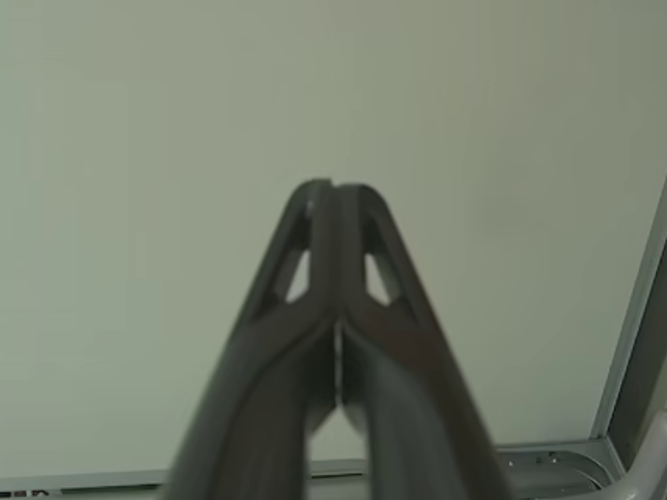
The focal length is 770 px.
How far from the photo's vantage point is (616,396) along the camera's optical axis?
0.95m

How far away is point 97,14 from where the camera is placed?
597 millimetres

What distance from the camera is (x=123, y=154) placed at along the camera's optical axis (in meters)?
0.67

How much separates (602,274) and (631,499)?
0.23m

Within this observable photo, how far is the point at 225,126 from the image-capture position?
672mm

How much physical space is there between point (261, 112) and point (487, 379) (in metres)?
0.43

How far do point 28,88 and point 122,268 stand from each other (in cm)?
20.2

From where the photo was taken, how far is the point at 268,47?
632mm

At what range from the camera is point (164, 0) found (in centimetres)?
59.8

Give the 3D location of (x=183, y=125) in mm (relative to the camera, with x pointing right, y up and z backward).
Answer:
(-133, 110, -665)

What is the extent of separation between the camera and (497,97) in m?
0.69

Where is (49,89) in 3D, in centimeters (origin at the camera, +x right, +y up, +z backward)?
(-24.1, 13.5, -62.8)

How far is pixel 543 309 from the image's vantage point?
0.85 meters

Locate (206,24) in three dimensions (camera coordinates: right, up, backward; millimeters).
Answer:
(-105, 187, -613)

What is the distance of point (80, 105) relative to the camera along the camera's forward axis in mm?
640
